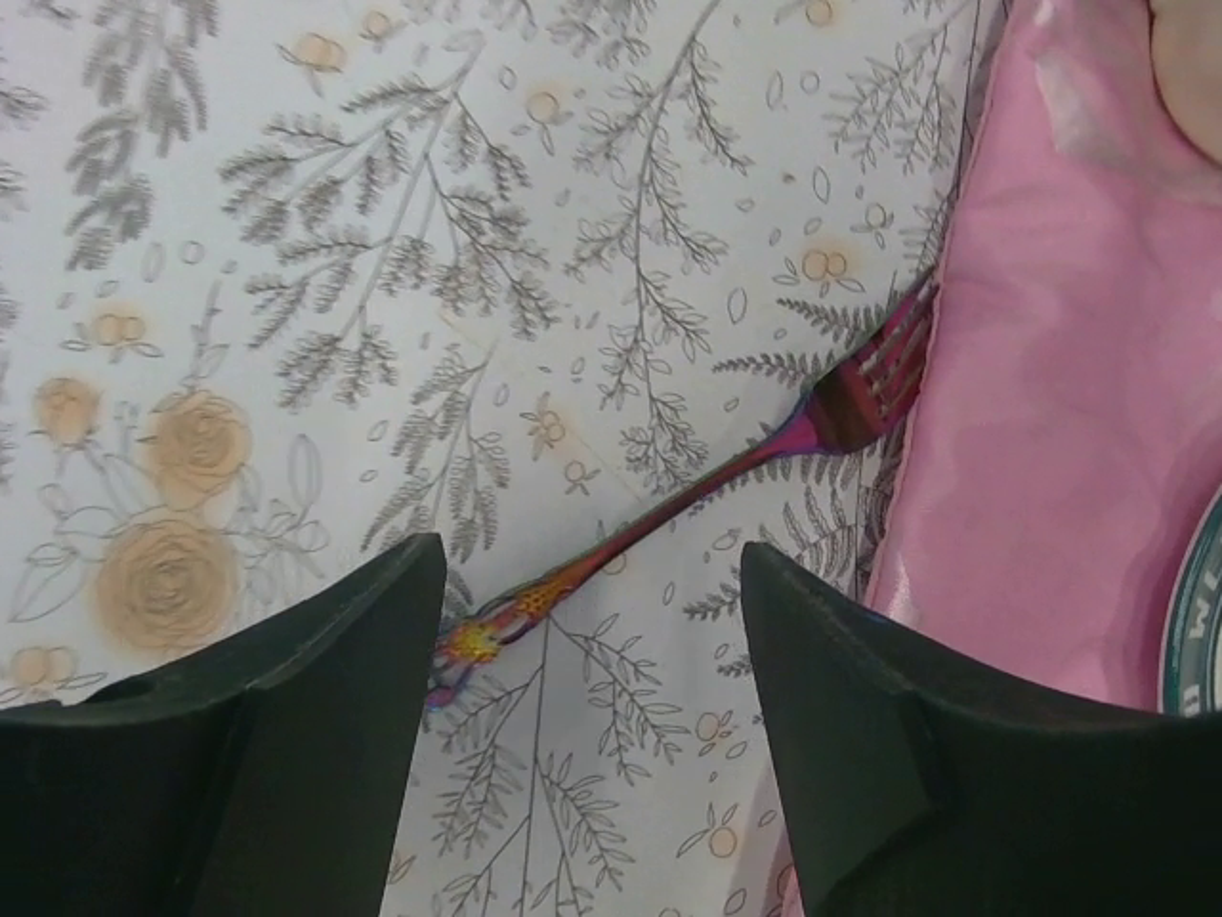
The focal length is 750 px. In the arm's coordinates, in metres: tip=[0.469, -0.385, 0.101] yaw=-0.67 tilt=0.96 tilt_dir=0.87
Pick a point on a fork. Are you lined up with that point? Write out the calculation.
Fork: pixel (863, 396)
Going straight down, the gripper lands at: (582, 546)
Error right in the image ≈ 0.079 m
Error up in the image ≈ 0.042 m
Image right, in the arm's axes = (cos(yaw), sin(yaw)) = (cos(-0.67), sin(-0.67)) = (0.784, -0.621)
Image up, in the arm's axes = (-sin(yaw), cos(yaw)) = (0.621, 0.784)
Move = error right × image right + error up × image up = 0.079 × (0.784, -0.621) + 0.042 × (0.621, 0.784) = (0.088, -0.016) m
Target = tip + move = (0.469, -0.385) + (0.088, -0.016) = (0.557, -0.401) m
Length of the move = √(0.088² + (-0.016)²) = 0.089 m
Lined up (within 0.02 m)? 0.089 ≥ 0.02, so no
